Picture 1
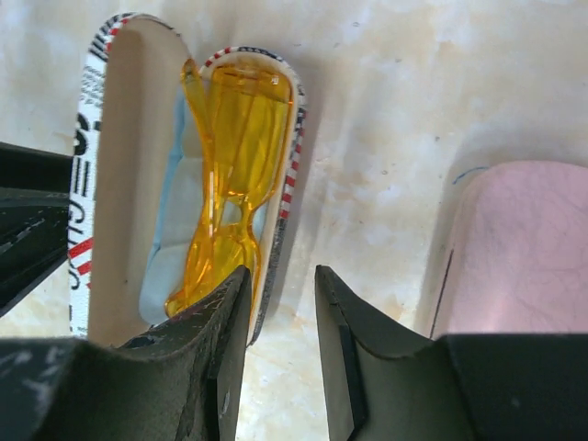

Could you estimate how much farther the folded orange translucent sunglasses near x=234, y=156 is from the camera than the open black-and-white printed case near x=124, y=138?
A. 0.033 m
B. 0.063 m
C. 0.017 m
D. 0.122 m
A
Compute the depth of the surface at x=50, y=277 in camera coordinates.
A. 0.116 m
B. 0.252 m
B
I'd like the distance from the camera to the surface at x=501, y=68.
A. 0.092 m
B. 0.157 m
B
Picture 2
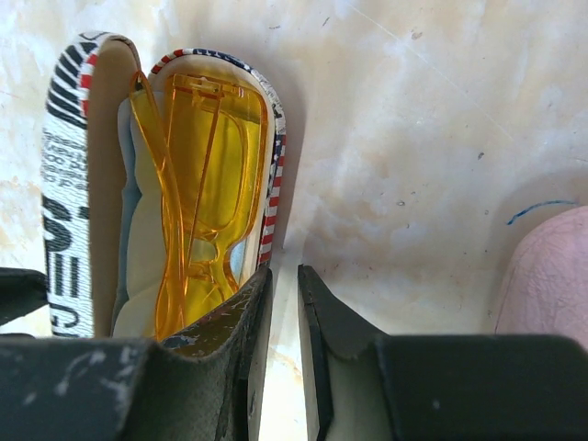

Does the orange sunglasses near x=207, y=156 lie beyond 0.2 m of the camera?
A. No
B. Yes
A
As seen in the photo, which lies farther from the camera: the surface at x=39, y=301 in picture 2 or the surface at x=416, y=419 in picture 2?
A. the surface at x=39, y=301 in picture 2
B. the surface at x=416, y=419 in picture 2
A
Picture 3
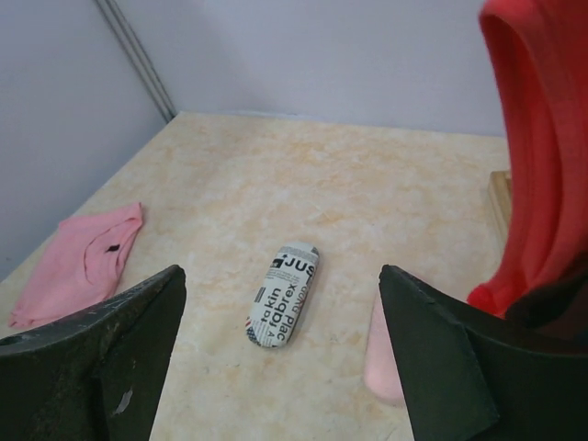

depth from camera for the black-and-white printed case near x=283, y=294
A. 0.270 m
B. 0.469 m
B
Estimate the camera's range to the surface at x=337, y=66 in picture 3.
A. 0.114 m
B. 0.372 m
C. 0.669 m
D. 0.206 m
C
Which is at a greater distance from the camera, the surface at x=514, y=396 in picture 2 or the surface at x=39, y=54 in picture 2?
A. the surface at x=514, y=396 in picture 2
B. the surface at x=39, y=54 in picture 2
B
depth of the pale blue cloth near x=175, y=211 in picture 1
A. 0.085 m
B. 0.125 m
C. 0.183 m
C
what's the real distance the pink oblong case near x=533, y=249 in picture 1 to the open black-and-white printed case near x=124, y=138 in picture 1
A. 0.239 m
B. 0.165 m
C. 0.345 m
B
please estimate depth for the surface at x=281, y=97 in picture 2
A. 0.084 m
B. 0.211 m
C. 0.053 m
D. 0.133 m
D
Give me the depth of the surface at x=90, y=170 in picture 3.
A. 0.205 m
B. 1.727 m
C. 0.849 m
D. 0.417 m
C
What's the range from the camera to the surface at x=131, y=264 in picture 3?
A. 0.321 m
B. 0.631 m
B
